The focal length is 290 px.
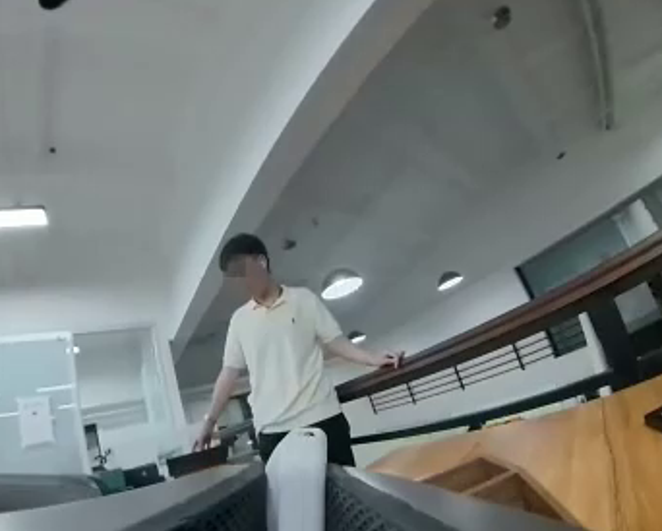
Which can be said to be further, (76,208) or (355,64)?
(76,208)

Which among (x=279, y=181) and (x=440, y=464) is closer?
(x=440, y=464)

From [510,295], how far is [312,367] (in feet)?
20.13

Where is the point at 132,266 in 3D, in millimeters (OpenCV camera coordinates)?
(-2598, -64, 3373)

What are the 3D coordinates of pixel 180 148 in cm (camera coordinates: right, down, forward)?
(-159.2, -133.5, 292.6)

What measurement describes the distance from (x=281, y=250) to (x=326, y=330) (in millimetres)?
3418

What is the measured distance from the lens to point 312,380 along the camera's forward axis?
112.1 centimetres

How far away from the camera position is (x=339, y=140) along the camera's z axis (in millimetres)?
3357

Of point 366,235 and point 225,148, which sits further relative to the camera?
point 366,235

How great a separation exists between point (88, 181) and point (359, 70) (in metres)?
3.11

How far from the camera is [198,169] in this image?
242.7 centimetres

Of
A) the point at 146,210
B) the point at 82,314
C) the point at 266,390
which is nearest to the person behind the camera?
the point at 266,390

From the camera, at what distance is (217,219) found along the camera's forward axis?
2.06 metres

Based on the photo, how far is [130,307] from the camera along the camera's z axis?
3.08 meters

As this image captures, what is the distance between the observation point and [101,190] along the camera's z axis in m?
2.81

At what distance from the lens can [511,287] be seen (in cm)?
588.1

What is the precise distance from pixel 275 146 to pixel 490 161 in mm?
4371

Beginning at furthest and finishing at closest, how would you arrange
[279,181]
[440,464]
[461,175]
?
1. [461,175]
2. [279,181]
3. [440,464]

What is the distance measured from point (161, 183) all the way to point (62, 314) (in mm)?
1979

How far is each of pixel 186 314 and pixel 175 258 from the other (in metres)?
0.70

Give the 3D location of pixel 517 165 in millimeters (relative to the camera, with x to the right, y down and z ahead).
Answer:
(3330, -1850, 4890)

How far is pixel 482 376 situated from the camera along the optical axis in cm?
685.0

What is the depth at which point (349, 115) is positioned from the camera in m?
3.13
